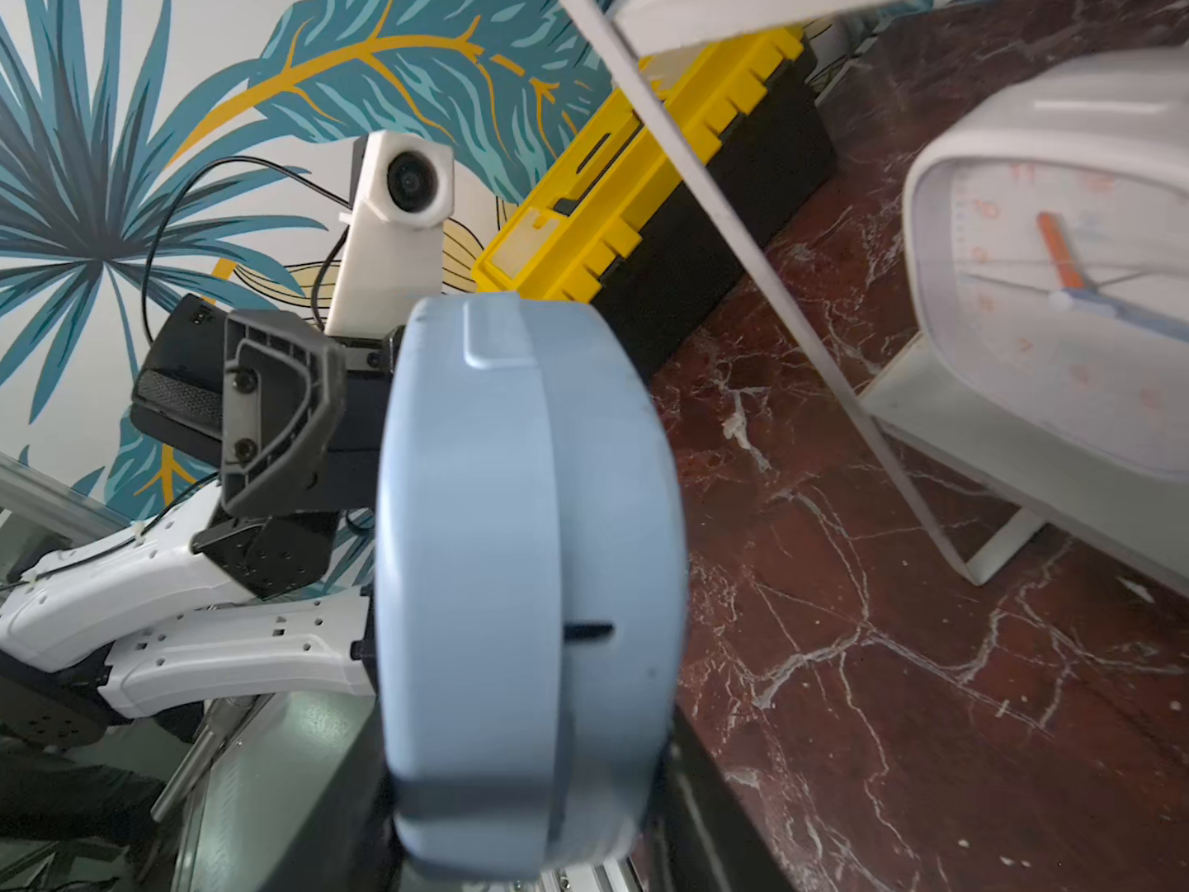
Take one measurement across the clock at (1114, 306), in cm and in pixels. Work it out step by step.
Real span: about 9.8 cm
Edges: (1114, 54), (1114, 462)
Span in pixels = 462 - 54 = 408 px
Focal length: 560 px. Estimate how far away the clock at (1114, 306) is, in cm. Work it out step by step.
Depth = focal length * real span / span in pixels = 560 * 9.8 / 408 = 13.5 cm
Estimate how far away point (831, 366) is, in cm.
20.5
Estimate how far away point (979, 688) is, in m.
0.281
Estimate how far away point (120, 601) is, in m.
0.353
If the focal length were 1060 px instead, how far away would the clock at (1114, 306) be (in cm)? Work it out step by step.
Depth = focal length * real span / span in pixels = 1060 * 9.8 / 408 = 25.5 cm
